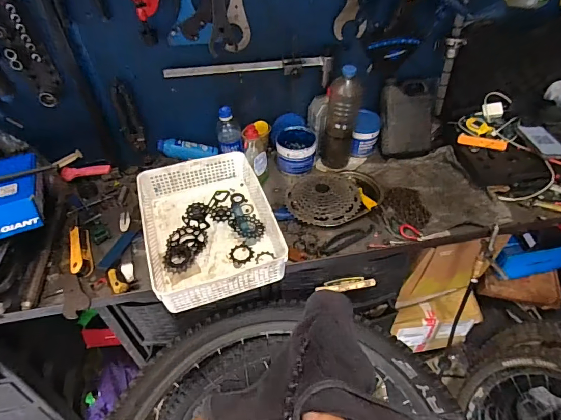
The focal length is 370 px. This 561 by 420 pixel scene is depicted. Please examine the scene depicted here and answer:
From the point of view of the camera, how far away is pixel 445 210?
0.859 meters

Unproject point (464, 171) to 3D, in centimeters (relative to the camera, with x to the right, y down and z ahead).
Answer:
(46.9, -9.9, 95.1)

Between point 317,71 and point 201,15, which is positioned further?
point 317,71

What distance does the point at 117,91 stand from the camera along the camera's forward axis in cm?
84.9

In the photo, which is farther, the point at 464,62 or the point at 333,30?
the point at 464,62

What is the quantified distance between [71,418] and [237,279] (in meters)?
0.878

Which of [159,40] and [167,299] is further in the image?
[159,40]

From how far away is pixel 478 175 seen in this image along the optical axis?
91.0cm

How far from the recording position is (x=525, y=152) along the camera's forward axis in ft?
2.942

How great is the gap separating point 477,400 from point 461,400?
0.146 ft

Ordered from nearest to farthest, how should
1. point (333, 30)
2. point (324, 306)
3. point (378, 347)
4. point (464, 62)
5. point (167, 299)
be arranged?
point (324, 306) < point (167, 299) < point (378, 347) < point (333, 30) < point (464, 62)

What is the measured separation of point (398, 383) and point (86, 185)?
0.861 m

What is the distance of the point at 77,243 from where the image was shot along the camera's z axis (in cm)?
79.3

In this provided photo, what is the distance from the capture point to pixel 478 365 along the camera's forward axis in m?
1.159

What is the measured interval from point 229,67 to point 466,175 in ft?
2.107

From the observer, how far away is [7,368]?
2.889ft

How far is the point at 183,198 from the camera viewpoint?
869 millimetres

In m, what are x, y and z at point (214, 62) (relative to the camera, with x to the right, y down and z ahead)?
(-0.150, -0.332, 0.840)

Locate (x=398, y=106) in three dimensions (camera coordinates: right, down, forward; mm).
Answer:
(304, -269, 963)

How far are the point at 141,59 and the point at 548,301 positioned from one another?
128.6cm

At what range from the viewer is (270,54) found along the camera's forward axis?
0.858 m

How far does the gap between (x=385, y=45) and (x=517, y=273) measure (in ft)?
2.592

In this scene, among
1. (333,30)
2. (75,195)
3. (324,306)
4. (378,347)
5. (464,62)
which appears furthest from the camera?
(464,62)
